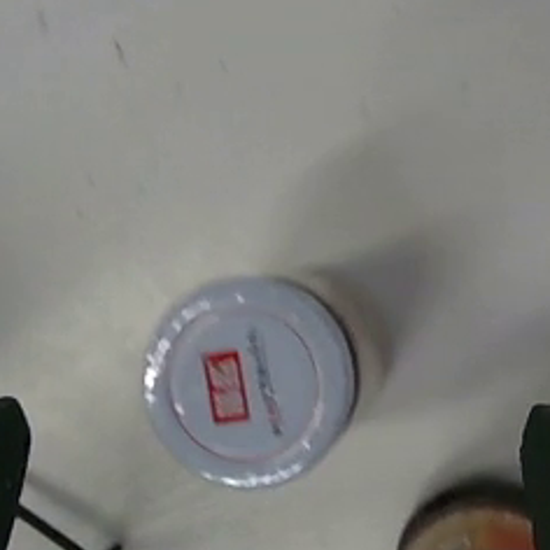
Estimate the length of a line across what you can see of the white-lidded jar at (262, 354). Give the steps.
Actual size ≈ 6.0 cm
Edges: (262, 278), (262, 485)
Size in pixels = 485 - 278 = 207 px
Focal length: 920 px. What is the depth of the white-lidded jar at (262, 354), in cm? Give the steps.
Distance from the camera = focal length · actual size / size in pixels = 920 · 6.0 / 207 = 26.7 cm
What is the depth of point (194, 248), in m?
0.364
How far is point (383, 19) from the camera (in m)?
0.345
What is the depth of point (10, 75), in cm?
37.6
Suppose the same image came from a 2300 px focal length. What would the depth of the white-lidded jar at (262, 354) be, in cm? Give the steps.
Distance from the camera = focal length · actual size / size in pixels = 2300 · 6.0 / 207 = 66.7 cm
